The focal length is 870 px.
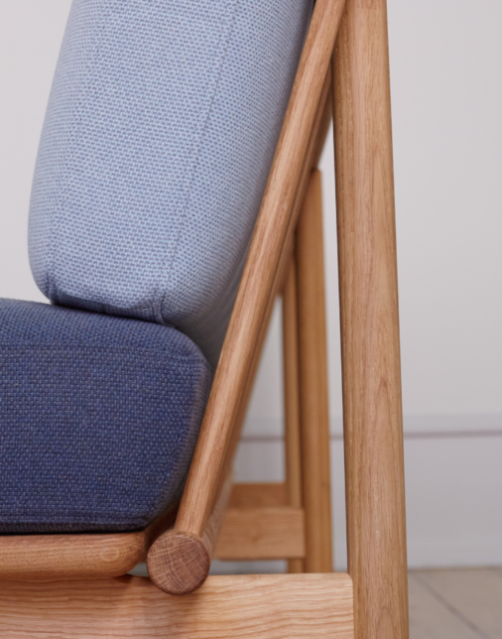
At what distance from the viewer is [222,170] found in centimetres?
57

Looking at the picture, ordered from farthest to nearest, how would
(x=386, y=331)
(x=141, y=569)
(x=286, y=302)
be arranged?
(x=141, y=569) → (x=286, y=302) → (x=386, y=331)

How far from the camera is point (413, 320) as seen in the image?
2089 mm

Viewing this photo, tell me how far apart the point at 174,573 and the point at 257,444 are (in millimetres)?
1487

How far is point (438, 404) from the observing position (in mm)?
2089

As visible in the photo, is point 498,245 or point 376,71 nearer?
point 376,71

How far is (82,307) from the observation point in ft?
1.96

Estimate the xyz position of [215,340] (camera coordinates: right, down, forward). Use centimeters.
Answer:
(-3, 2, 79)

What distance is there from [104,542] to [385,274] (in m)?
0.28

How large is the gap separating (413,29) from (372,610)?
1.70 meters

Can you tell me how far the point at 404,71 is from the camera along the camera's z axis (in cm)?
205

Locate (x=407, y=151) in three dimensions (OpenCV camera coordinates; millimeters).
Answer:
(370, -399, 2061)

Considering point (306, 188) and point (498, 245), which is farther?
point (498, 245)

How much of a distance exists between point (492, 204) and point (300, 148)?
1.55 metres

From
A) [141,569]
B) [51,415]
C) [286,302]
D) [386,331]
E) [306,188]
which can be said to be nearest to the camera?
[51,415]

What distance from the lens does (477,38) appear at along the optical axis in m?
2.06

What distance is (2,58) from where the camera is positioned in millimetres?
1973

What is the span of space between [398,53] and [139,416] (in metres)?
1.71

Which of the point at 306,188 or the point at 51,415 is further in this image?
the point at 306,188

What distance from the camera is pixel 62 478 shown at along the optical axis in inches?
21.8

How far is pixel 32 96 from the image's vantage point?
1.98 metres

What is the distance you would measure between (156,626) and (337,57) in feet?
1.45

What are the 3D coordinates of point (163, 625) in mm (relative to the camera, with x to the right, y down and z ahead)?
(-60, 207, 608)
